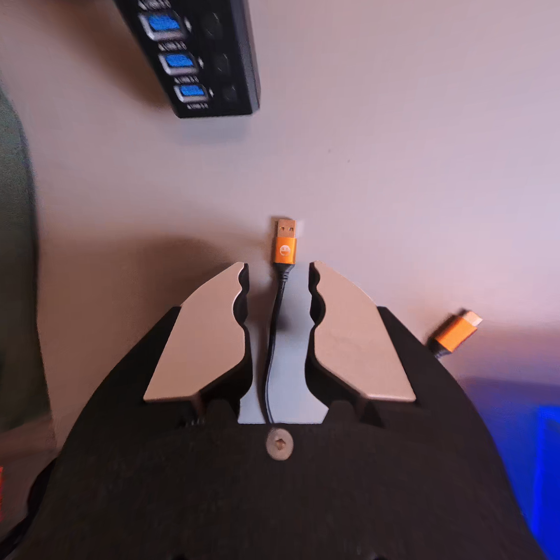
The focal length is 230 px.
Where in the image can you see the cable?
[274, 333]

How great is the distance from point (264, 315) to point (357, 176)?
113 mm

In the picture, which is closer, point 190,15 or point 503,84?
point 190,15

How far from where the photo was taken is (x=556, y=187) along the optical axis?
0.137m

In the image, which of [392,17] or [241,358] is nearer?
[241,358]

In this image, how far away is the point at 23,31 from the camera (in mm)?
188

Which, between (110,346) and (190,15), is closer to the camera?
(190,15)

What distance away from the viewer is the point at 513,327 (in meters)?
0.143

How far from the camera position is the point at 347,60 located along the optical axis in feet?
0.502

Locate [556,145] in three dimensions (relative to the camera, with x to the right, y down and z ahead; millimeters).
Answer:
(161, -78, 137)

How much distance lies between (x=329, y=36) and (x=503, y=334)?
22.0cm

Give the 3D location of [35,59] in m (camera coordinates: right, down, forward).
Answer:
(-0.195, -0.176, 0.187)

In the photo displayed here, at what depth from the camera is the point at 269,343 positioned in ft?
0.537

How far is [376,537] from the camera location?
0.038m

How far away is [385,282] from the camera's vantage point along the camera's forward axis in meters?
0.154

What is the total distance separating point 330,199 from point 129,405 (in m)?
0.149

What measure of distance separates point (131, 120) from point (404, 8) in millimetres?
198

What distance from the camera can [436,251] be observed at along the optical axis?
14.8cm
